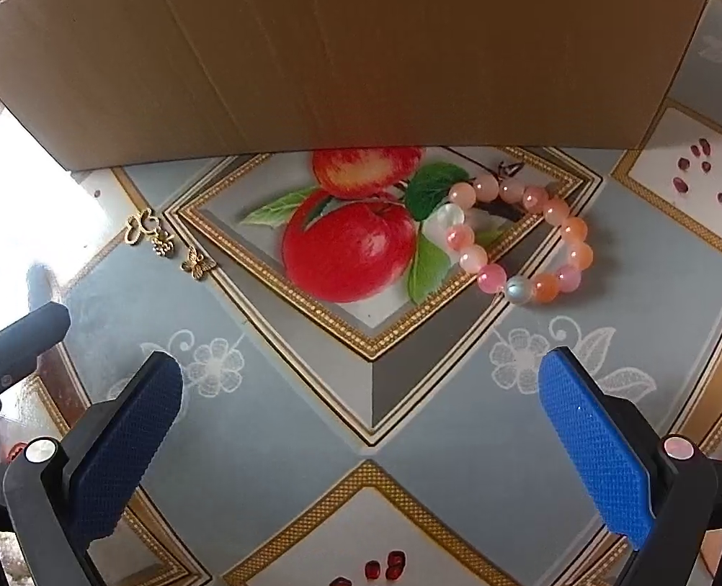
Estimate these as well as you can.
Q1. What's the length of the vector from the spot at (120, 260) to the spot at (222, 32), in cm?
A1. 11.0 centimeters

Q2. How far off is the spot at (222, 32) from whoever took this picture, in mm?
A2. 120 millimeters

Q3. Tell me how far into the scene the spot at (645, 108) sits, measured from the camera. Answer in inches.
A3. 5.2 inches

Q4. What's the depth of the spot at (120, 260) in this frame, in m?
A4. 0.177 meters

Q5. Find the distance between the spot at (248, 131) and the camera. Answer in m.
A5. 0.170 meters

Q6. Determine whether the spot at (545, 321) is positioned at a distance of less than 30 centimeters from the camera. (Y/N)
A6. Y

